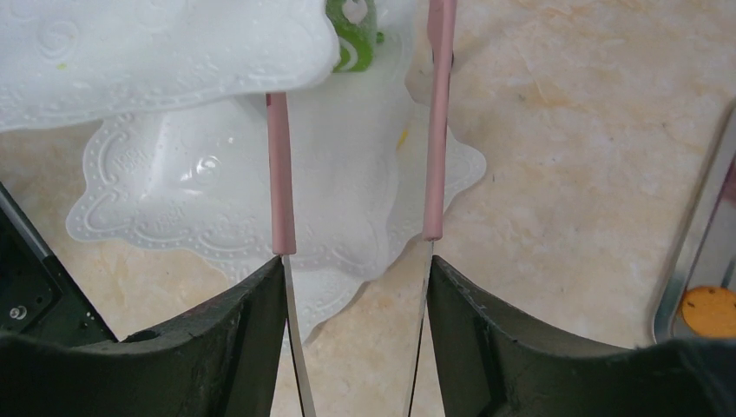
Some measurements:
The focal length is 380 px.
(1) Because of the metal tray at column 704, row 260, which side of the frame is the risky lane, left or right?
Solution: Right.
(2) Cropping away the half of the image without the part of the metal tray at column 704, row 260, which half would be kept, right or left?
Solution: Right.
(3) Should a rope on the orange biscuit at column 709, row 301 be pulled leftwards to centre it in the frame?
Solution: Yes.
